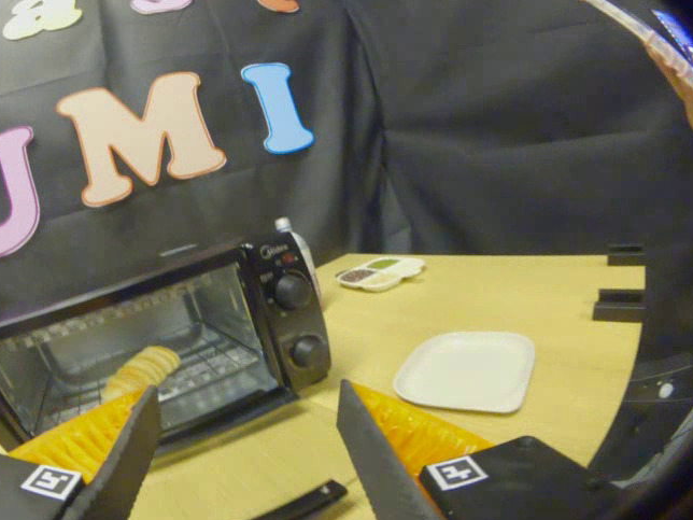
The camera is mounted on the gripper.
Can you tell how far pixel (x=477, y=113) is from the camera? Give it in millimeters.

860 mm.

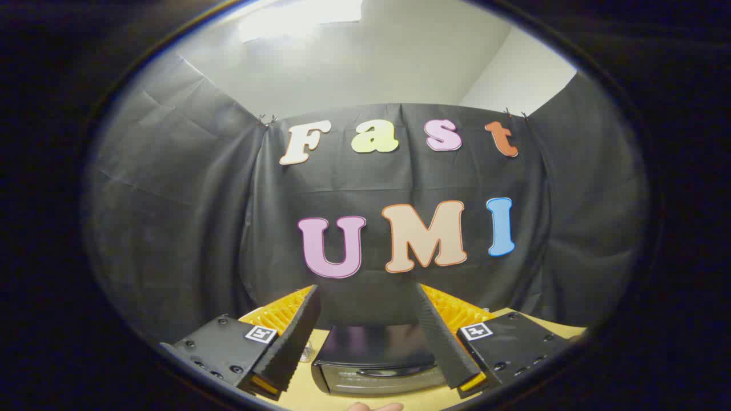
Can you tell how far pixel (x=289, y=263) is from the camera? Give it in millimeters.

741 mm.

